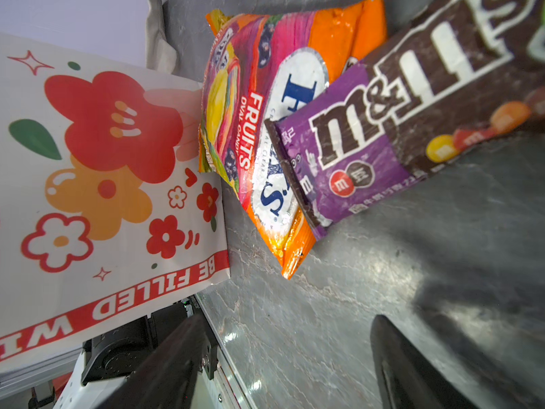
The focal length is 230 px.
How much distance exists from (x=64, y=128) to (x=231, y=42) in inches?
4.93

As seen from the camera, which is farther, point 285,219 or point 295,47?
point 285,219

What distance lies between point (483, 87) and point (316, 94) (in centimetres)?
6.5

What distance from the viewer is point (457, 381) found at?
88 mm

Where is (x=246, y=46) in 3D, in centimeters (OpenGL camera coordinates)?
(-1.5, 9.1, -14.0)

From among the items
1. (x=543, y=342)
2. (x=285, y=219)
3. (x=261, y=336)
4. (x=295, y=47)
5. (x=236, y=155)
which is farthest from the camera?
(x=261, y=336)

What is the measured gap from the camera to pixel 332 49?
0.327 feet

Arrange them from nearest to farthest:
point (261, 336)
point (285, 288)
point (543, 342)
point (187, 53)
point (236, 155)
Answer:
point (543, 342), point (236, 155), point (285, 288), point (261, 336), point (187, 53)

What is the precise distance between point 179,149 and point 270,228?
0.122 metres

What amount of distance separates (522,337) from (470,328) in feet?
0.046

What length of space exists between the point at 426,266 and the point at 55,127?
0.229 metres

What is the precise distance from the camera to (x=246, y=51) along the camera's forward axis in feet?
0.460

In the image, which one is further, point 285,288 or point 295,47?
point 285,288

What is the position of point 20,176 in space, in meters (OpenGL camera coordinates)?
(-0.151, 0.016, -0.148)

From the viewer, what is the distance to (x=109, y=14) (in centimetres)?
48.0

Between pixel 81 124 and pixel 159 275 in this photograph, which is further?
pixel 159 275

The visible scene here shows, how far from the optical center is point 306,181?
4.21 inches

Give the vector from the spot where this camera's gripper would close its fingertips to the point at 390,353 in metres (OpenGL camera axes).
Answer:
(0.035, 0.000, 0.019)

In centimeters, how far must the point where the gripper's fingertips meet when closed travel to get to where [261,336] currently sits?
14.8

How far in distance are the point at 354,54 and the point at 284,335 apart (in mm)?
188

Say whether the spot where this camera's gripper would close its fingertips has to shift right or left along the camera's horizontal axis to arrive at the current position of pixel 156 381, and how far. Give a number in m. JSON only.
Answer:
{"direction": "left", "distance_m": 0.037}

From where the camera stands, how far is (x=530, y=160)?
6.4cm

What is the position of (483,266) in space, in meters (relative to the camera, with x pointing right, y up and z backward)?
(0.074, -0.020, -0.077)

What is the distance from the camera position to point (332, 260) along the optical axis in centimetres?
13.7

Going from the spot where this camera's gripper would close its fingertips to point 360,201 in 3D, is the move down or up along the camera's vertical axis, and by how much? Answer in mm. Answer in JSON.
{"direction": "up", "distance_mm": 49}

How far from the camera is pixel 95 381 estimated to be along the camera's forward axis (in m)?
0.325

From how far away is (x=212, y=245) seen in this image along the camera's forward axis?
9.51 inches
